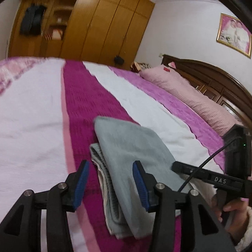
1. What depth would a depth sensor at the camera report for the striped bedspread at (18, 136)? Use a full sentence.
Relative to the camera, the striped bedspread at (18, 136) sits at a depth of 13.7 cm.
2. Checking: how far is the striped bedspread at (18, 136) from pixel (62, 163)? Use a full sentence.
distance from the striped bedspread at (18, 136) to pixel (62, 163) is roughly 9.7 cm
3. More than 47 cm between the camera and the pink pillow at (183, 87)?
Yes
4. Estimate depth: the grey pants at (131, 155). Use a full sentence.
Seen from the camera, the grey pants at (131, 155) lies at a depth of 17.2 cm.
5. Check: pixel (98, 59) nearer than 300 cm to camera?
Yes
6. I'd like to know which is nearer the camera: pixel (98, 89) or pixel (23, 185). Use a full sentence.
In this photo, of pixel (98, 89) and pixel (23, 185), the one closer to the camera is pixel (23, 185).
